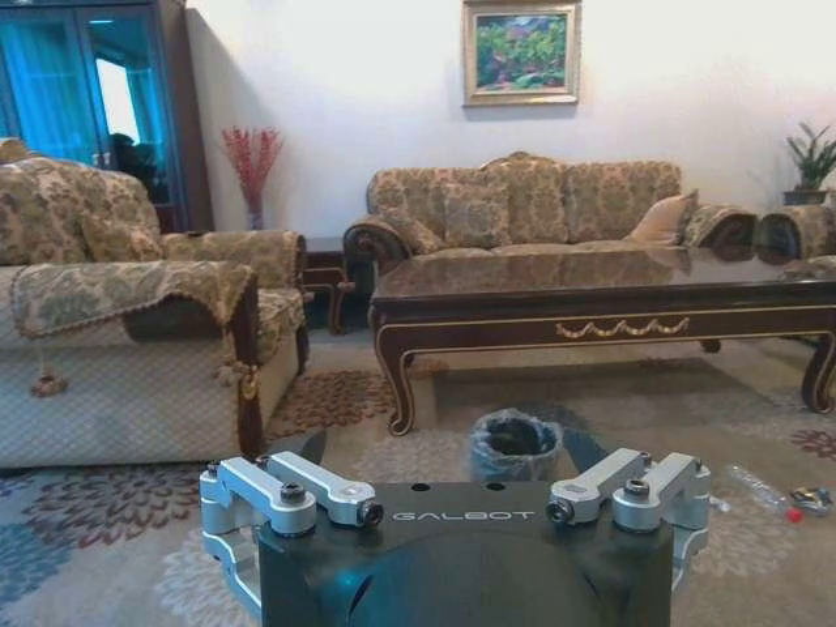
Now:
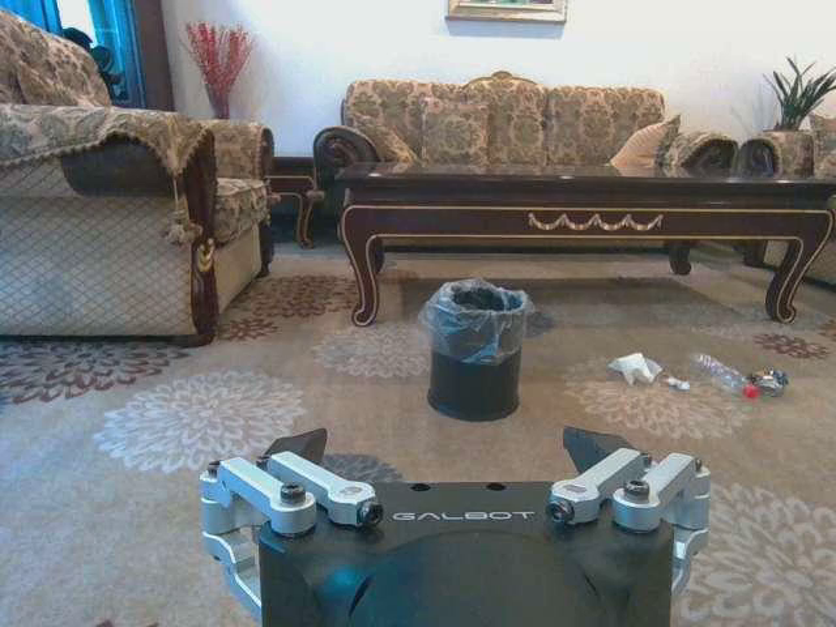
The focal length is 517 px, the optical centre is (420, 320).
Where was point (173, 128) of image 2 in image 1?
[221, 280]
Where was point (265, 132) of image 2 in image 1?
[299, 239]
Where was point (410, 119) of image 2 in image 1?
[433, 204]
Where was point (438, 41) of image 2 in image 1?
[456, 126]
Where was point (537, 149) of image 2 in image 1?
[558, 225]
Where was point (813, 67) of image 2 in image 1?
[826, 131]
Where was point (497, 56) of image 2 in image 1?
[513, 138]
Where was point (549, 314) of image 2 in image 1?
[581, 412]
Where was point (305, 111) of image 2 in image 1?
[333, 198]
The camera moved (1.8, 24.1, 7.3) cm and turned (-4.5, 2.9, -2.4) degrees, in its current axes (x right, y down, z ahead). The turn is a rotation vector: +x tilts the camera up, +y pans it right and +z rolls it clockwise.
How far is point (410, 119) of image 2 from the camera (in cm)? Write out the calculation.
In image 1: (433, 204)
Lens distortion: small
Corrected for the turn = (433, 204) rotated by (4.5, -2.9, 2.4) degrees = (413, 161)
Parallax in y = 161 - 119 = 42 px
Pixels from centre = 161 - 320 = -159 px
Depth = (focal length * move down - pixels from centre * move ahead) / parallax = (517 * 24.1 - (-159) * 7.3) / 42 = (12459.7 - (-1160.7)) / 42 = 13620.4 / 42 = 324.3 cm
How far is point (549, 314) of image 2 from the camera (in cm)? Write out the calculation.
In image 1: (581, 412)
Lens distortion: small
Corrected for the turn = (581, 412) rotated by (4.5, -2.9, 2.4) degrees = (548, 376)
Parallax in y = 376 - 314 = 62 px
Pixels from centre = 376 - 320 = 56 px
Depth = (focal length * move down - pixels from centre * move ahead) / parallax = (517 * 24.1 - 56 * 7.3) / 62 = (12459.7 - 408.8) / 62 = 12050.9 / 62 = 194.4 cm
